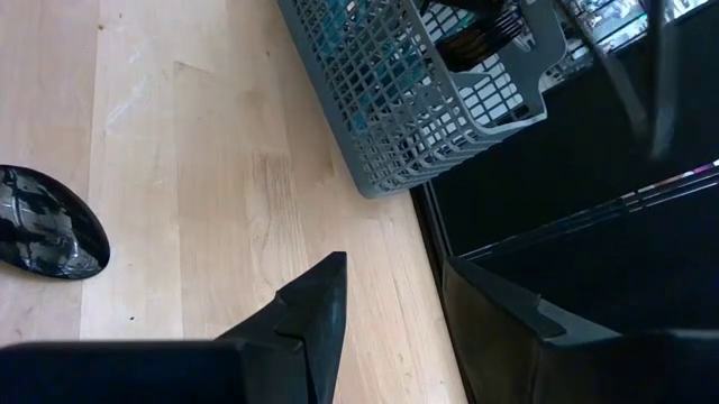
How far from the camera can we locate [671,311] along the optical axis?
102.4cm

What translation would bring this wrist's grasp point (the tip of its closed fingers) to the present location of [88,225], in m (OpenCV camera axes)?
(-0.149, -0.007, 0.074)

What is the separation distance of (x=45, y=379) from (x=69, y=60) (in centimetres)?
25.4

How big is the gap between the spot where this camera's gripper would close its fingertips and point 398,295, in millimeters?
239

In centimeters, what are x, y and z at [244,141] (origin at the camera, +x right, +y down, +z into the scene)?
(-9.2, -4.8, 28.5)

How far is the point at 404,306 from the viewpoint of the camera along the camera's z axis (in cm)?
33.7

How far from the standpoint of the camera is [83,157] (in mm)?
202

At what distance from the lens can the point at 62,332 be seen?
0.549 ft

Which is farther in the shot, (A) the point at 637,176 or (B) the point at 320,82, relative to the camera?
(A) the point at 637,176

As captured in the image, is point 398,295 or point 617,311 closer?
point 398,295

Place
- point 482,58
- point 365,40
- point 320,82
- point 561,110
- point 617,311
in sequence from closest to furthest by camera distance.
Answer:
point 482,58, point 365,40, point 320,82, point 617,311, point 561,110

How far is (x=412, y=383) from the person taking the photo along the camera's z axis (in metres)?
0.306

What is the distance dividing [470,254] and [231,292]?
130.6cm

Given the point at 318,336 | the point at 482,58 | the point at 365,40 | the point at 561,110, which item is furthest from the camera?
the point at 561,110

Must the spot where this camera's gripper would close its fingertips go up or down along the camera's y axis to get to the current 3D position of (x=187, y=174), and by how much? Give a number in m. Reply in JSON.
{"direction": "up", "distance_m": 0.037}

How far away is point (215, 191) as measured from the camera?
25.0 cm

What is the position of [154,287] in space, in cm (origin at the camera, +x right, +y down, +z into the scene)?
(-11.5, 4.7, 20.1)

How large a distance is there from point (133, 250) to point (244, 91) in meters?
0.163

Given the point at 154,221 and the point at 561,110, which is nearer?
the point at 154,221

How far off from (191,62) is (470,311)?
28.4 cm

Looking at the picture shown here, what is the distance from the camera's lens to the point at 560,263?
119.4 cm

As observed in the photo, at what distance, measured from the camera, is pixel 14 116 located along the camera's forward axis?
187 mm

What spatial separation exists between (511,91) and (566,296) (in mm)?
1107

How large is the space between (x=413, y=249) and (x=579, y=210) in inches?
39.47

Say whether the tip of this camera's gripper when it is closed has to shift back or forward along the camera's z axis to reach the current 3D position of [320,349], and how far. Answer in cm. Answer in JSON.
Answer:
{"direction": "back", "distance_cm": 3.4}

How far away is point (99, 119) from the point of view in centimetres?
21.6

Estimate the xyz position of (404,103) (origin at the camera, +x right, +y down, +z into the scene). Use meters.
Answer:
(0.037, -0.085, 0.311)
